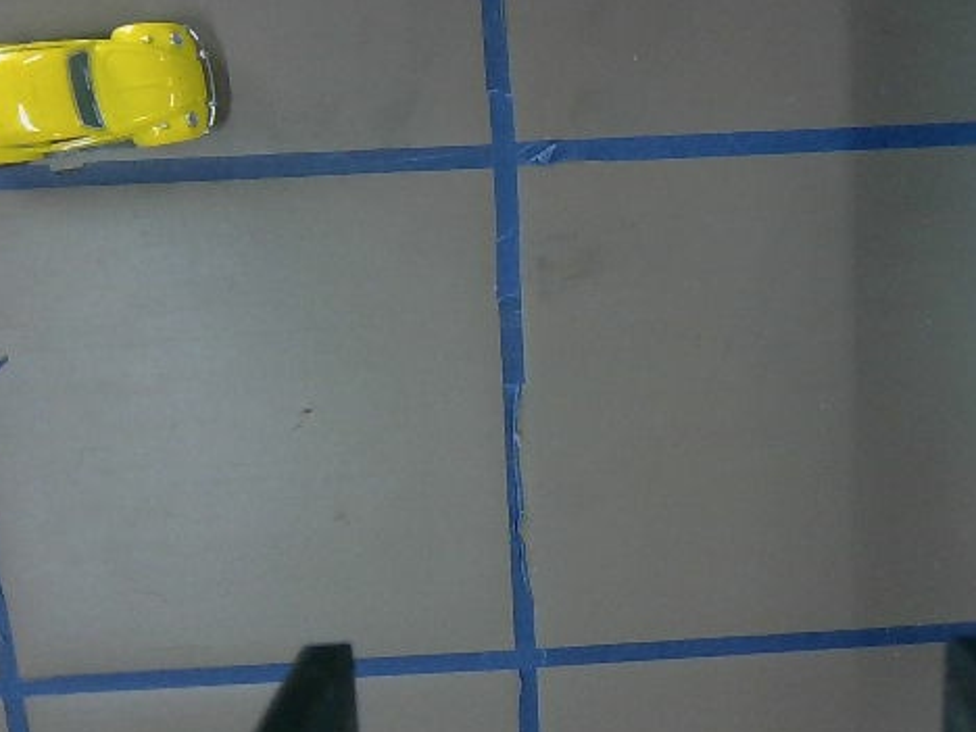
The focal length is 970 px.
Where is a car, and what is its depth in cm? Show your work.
Location: (9, 103)
Edges: (60, 40), (76, 149)
Apparent span = √((76 - 60)² + (149 - 40)²) = 110 px
True span ≈ 4.2 cm
Distance = focal length · true span / apparent span = 970 · 4.2 / 110 = 37.0 cm
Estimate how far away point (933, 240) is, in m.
0.43
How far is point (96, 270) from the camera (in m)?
0.42
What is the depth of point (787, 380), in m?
0.45
